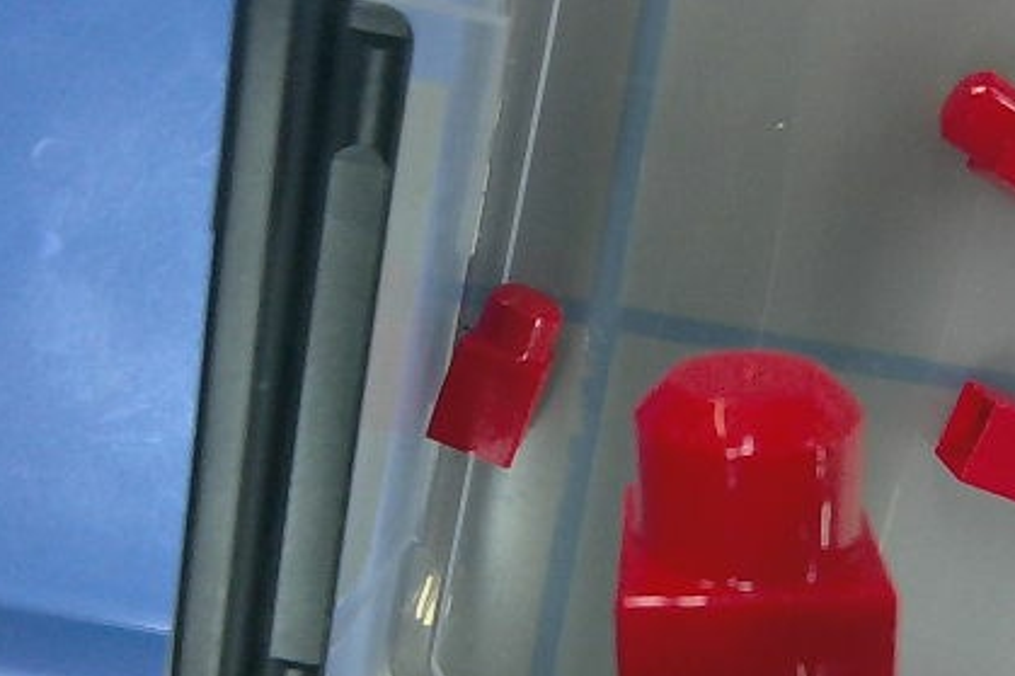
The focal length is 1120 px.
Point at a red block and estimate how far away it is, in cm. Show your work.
Position in the image: (757, 594)
Endpoints: (618, 626), (895, 626)
Apparent size = 895 − 618 = 277 px
True size ≈ 3.3 cm
Depth = focal length × true size / apparent size = 1120 × 3.3 / 277 = 13.3 cm
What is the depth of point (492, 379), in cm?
34.3
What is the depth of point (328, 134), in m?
0.18
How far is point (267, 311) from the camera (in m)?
0.18
